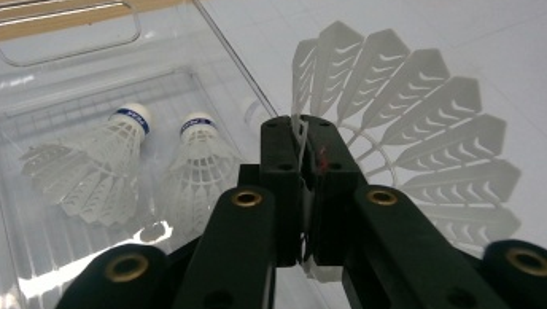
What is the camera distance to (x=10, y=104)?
25.2 centimetres

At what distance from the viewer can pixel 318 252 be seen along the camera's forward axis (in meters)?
0.09

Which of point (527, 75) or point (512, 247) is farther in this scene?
point (527, 75)

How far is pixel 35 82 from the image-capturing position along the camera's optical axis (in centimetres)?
26.6

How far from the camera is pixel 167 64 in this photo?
0.29m

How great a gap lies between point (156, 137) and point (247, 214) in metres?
0.20

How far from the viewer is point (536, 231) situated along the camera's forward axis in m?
0.26

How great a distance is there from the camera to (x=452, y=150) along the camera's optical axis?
0.14 meters

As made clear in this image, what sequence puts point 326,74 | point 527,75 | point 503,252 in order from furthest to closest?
point 527,75
point 326,74
point 503,252

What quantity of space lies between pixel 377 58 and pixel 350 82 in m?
0.01

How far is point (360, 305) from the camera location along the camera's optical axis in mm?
76

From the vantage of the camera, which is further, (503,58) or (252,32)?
(503,58)

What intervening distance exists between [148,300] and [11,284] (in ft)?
0.63

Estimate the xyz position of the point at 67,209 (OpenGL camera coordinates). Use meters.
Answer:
(-0.128, -0.034, -0.214)

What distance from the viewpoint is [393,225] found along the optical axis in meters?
0.07

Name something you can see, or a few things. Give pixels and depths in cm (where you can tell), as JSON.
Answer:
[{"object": "clear tray", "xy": [59, 37]}, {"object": "shuttlecock", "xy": [407, 136], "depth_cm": 15.2}]

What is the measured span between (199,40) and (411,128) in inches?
8.90

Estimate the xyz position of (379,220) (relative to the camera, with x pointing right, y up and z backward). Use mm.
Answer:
(22, -14, -70)
